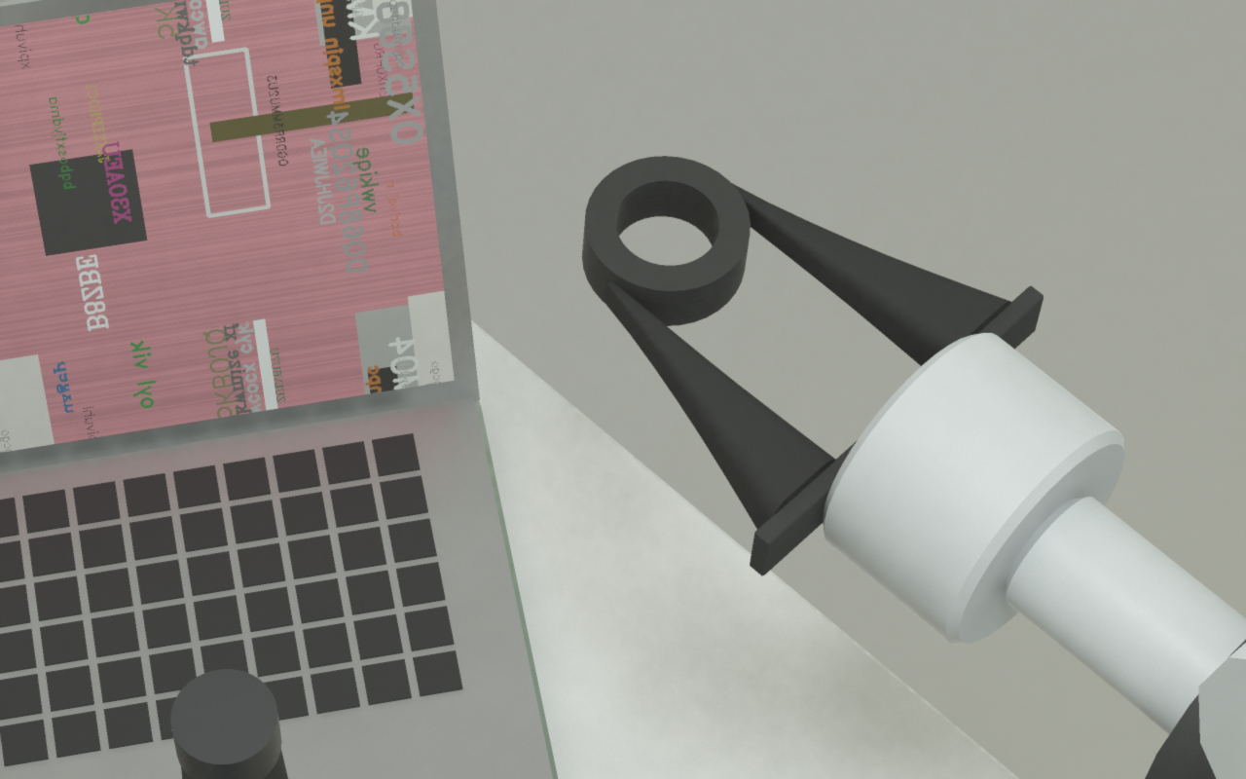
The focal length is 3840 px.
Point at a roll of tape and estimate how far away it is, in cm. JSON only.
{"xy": [676, 199], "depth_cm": 119.7}
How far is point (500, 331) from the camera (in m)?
2.420
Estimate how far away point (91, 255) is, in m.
1.408
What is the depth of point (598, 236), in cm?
117.6
